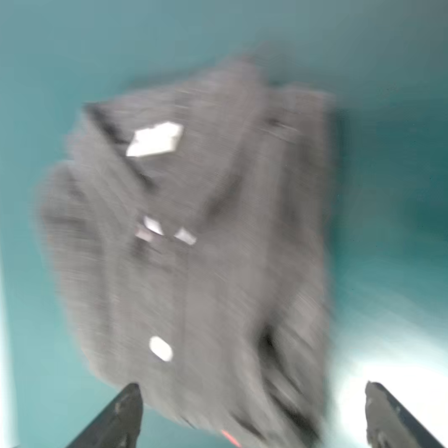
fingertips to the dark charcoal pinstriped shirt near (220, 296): 9.8 centimeters
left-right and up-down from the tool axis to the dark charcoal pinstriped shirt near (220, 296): left 1.9 centimeters, down 2.3 centimeters
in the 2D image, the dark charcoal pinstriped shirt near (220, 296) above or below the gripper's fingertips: above
